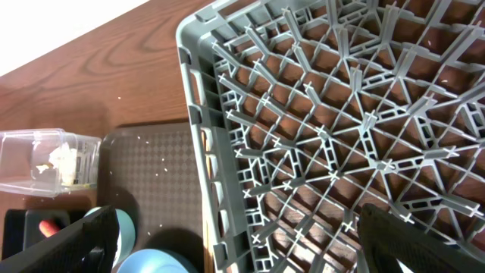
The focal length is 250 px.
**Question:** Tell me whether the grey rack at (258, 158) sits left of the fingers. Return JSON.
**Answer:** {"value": false}

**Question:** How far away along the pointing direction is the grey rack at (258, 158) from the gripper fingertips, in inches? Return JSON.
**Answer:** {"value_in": 10.1}

